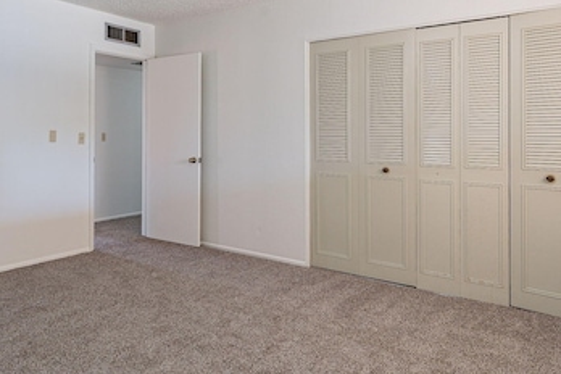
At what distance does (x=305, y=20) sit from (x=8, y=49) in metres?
2.63

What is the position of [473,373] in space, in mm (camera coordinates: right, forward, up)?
(913, 2648, -893)

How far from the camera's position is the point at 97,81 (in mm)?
5826

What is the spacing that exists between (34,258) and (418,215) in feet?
10.8

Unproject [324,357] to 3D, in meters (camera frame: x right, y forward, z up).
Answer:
(0.20, 2.69, -0.88)

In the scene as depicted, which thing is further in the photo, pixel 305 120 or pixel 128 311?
pixel 305 120

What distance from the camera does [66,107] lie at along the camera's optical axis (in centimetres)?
411

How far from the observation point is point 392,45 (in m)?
3.80

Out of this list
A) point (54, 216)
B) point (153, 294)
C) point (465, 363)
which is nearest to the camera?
point (465, 363)

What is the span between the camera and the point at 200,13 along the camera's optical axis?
464 cm

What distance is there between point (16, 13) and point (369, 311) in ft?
12.1

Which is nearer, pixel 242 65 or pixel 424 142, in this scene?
pixel 424 142

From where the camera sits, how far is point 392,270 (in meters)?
4.03

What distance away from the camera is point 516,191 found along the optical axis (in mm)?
3533

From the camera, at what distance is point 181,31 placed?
15.9 ft

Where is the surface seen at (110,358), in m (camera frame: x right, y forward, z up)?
(-0.91, 2.47, -0.90)

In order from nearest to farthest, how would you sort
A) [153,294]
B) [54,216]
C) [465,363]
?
[465,363] → [153,294] → [54,216]

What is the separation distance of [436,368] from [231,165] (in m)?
2.62

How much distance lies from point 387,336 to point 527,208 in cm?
135

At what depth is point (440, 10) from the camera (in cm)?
358

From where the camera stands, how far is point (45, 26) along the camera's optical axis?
3.84 metres

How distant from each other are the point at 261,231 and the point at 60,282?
187 centimetres

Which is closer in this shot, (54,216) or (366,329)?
(366,329)
